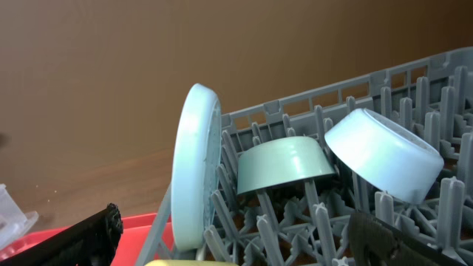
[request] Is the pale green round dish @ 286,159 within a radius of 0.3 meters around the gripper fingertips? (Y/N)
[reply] Y
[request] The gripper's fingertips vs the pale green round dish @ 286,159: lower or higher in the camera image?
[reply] lower
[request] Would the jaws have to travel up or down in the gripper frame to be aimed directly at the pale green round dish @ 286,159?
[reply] down
